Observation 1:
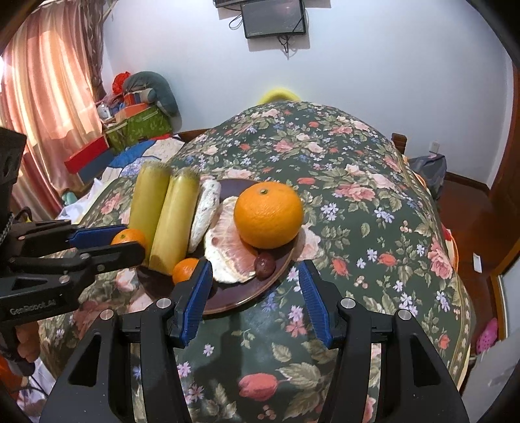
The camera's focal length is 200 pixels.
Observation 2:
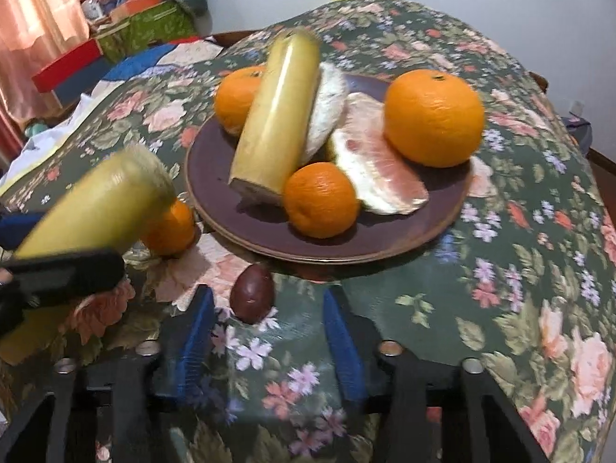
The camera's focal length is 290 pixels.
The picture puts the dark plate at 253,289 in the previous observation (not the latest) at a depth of sixteen centimetres.
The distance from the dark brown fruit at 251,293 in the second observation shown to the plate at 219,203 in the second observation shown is six centimetres.
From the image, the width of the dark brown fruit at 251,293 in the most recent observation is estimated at two centimetres.
